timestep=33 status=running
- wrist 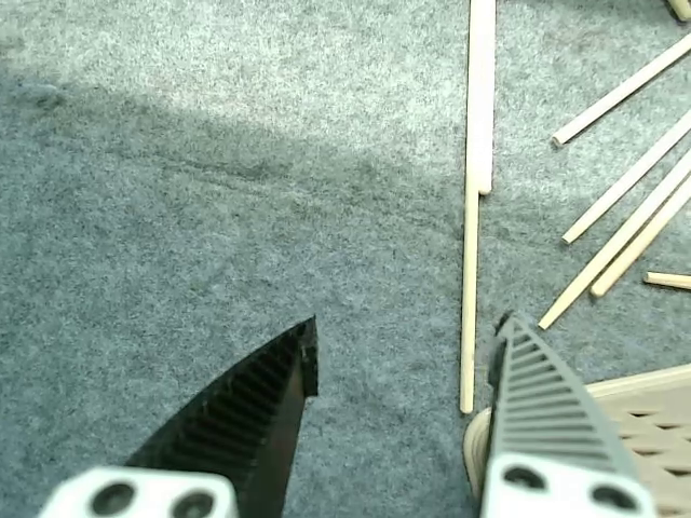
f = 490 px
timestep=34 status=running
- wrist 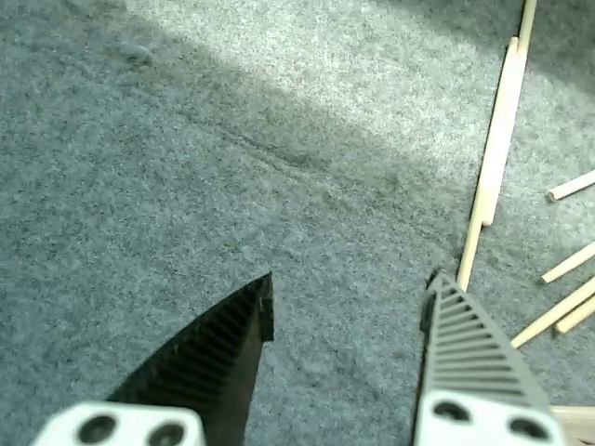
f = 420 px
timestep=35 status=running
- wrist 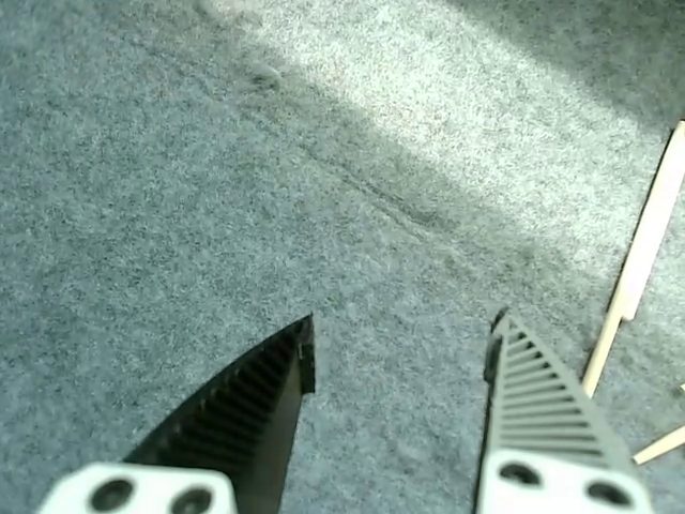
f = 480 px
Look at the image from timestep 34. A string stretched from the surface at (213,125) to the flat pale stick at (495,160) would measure 15 centimeters.
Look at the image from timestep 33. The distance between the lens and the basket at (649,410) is 18 centimeters.
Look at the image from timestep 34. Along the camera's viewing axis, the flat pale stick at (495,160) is 22 centimeters out.
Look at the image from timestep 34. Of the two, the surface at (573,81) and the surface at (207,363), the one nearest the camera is the surface at (207,363).
